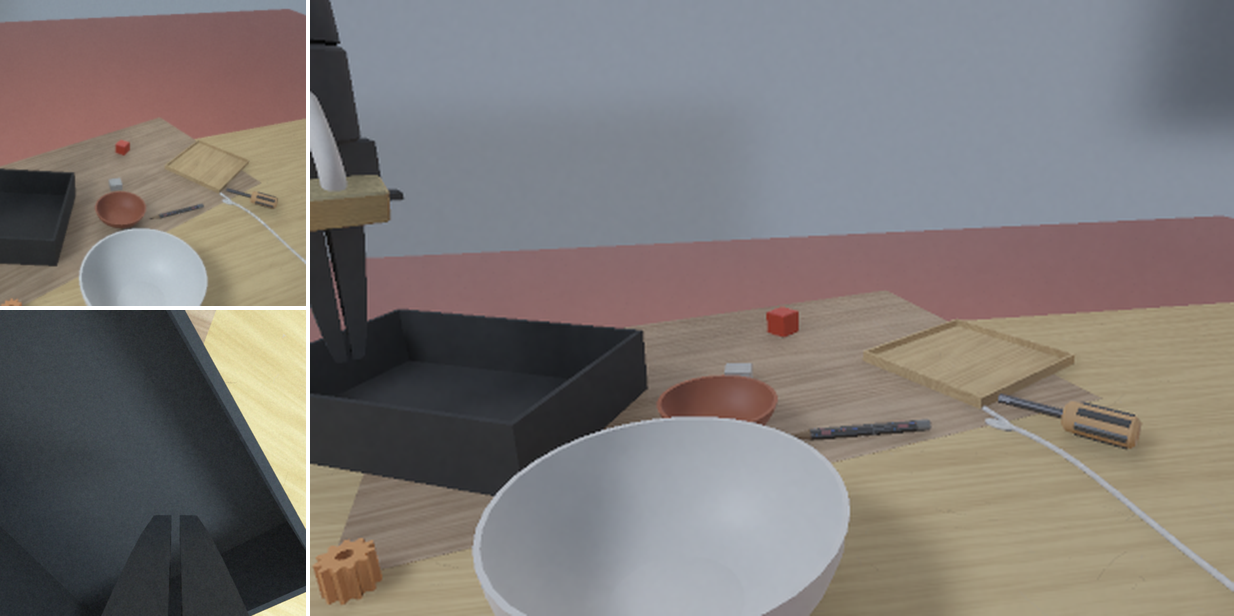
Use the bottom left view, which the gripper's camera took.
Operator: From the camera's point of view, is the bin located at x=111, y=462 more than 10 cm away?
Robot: yes
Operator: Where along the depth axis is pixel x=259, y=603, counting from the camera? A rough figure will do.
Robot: It's roughly 17 cm from the lens.
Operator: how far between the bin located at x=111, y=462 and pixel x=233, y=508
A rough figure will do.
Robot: Looks like 9 cm.
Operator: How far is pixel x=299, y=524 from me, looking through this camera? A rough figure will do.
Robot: It's about 15 cm away.
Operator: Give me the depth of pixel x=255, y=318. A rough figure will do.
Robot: I'd estimate 16 cm.
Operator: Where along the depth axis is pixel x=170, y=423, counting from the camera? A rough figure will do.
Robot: 18 cm from the camera.
